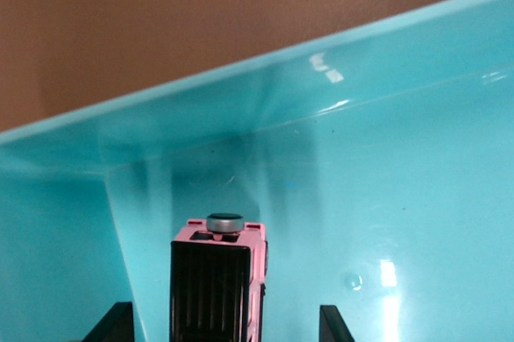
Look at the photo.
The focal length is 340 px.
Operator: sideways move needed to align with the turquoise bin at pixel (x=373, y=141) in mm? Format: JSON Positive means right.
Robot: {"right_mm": 87}
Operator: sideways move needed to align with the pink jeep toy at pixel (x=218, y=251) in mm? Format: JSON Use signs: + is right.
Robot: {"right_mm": -5}
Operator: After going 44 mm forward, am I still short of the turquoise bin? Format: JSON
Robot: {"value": true}
